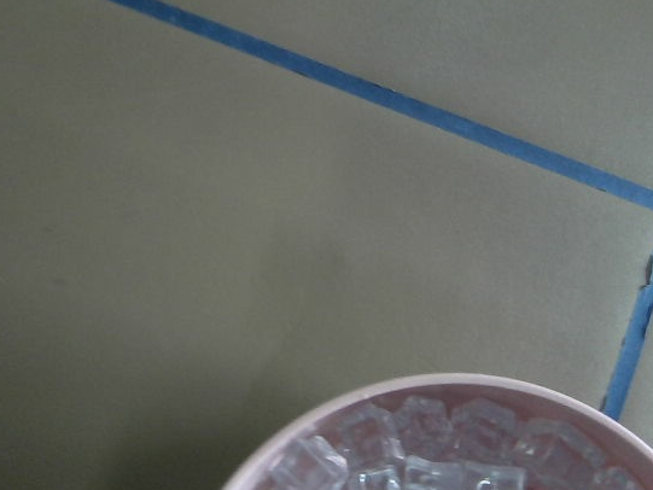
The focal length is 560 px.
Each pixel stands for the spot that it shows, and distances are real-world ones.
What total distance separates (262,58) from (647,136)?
213 mm

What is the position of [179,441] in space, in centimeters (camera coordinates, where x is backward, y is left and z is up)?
(-28.6, 7.5, -10.1)

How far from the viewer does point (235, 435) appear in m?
0.286

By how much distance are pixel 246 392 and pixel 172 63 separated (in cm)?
18.2

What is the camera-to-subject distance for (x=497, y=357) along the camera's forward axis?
28.8 cm

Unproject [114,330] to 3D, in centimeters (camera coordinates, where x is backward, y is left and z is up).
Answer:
(-29.3, 11.1, -4.4)

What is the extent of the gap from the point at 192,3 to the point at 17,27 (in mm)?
97

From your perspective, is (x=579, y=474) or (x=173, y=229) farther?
(x=173, y=229)

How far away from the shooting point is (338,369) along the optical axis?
28.9 cm

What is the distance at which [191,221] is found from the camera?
0.298 m

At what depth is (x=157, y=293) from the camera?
0.295 metres

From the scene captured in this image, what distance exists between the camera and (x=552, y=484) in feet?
0.740

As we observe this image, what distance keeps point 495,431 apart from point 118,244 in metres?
0.208

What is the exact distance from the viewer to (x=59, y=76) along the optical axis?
0.307 m

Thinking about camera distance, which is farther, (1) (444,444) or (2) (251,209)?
(2) (251,209)

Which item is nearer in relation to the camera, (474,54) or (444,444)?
(444,444)

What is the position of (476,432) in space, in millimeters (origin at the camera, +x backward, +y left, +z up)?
(-236, -64, -80)

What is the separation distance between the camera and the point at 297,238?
0.974 ft

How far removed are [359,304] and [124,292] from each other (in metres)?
0.123

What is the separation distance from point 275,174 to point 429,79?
9.8cm

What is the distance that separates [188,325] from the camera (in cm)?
29.3
